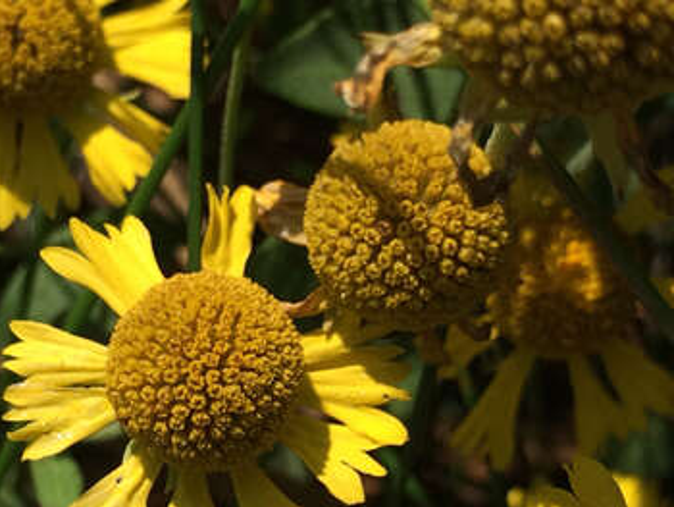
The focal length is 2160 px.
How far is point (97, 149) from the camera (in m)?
0.18
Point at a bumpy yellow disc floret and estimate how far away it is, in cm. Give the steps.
Location: (403, 228)
Edges: (351, 139), (455, 319)
Apparent size = √((455 − 351)² + (319 − 139)²) = 208 px
Physical size ≈ 1.4 cm
Distance = focal length × physical size / apparent size = 2160 × 1.4 / 208 = 14.5 cm
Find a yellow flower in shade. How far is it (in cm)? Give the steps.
Location: (197, 396)
Edges: (16, 322), (362, 488)
Apparent size = √((362 − 16)² + (488 − 322)²) = 384 px
Physical size ≈ 2.8 cm
Distance = focal length × physical size / apparent size = 2160 × 2.8 / 384 = 15.8 cm
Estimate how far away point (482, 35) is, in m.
0.13
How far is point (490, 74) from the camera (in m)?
0.13
